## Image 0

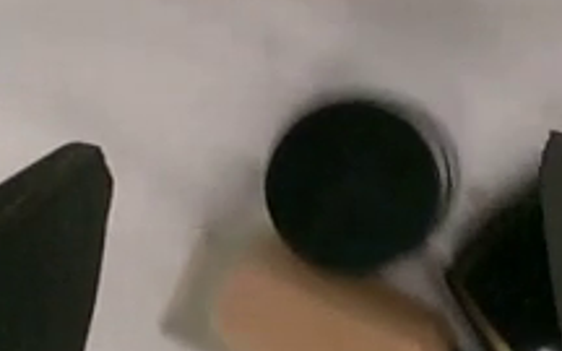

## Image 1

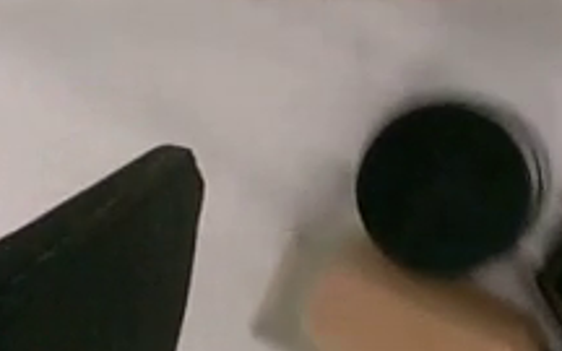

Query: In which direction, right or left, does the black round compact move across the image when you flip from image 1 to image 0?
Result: Left
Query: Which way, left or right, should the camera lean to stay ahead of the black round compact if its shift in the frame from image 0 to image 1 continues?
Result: Right
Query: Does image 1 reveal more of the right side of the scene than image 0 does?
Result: No
